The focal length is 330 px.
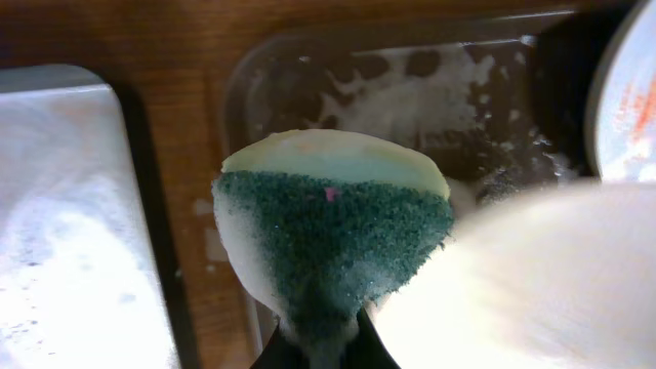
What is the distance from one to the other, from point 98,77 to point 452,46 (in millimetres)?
222

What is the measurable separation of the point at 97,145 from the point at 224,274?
12.0 centimetres

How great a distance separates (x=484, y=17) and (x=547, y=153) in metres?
0.10

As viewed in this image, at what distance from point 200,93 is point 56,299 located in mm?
181

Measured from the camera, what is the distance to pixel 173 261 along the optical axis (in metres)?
0.23

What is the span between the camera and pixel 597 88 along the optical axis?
192 millimetres

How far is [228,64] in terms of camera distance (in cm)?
20.9

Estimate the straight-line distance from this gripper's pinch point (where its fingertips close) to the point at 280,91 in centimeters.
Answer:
15.1

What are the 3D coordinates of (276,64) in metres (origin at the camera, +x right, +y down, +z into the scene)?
(-0.033, -0.075, 0.205)

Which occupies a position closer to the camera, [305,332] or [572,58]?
[305,332]

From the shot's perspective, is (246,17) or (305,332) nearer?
(305,332)

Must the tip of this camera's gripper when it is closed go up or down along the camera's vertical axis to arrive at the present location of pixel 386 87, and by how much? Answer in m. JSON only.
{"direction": "up", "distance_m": 0.096}

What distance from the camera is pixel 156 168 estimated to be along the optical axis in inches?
8.67

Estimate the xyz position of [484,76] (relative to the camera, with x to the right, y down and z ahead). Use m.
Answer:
(0.100, -0.070, 0.212)

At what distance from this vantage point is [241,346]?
255mm

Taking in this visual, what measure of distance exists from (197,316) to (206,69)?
0.578 ft

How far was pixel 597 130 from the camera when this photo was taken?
0.20 meters

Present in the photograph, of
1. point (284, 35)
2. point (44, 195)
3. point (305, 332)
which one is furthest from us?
point (44, 195)

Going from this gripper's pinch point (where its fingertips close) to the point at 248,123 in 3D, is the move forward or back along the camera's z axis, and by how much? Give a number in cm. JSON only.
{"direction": "forward", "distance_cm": 11.9}

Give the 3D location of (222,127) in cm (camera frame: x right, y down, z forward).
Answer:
(-6.8, -3.7, 21.3)

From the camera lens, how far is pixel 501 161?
226 millimetres

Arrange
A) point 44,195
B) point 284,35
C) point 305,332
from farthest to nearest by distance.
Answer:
point 44,195 → point 284,35 → point 305,332

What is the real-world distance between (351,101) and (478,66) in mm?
84

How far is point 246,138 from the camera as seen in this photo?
0.21 m

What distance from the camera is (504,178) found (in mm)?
229

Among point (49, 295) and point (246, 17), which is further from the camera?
point (49, 295)

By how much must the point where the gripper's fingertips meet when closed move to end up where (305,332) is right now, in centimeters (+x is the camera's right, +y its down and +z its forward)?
(-0.4, -0.4, -2.9)
